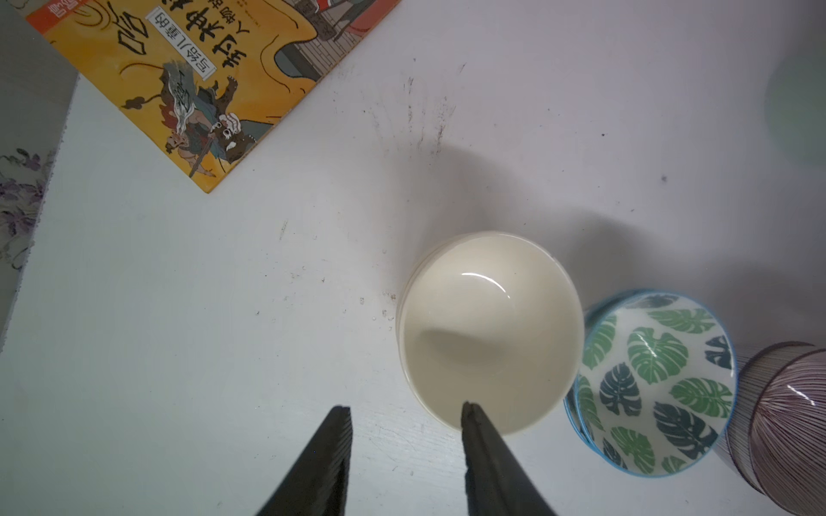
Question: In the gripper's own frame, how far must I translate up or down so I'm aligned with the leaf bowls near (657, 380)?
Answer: The gripper's vertical error to the leaf bowls near (657, 380), expressed in its own frame, is 10.6 centimeters down.

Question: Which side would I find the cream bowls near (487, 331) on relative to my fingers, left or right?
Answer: It's right for the cream bowls near (487, 331).

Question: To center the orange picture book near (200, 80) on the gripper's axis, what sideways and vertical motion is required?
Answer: You'd move 16.5 centimeters to the left and 10.0 centimeters up.

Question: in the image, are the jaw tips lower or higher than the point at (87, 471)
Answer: The jaw tips are higher in the image.

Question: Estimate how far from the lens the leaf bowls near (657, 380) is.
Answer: Close to 23.8 centimeters.

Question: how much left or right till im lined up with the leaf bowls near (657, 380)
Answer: 20.5 centimeters to the right or so.

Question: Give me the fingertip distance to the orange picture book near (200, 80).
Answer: I'd put it at 28.0 centimeters.

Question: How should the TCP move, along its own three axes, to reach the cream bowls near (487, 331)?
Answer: Using the gripper's own axes, the move from the fingertips to the cream bowls near (487, 331) is 6.0 centimeters to the right, 6.1 centimeters down and 11.0 centimeters forward.

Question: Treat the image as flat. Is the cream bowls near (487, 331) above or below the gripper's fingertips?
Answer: In the image, the cream bowls near (487, 331) is above the gripper's fingertips.

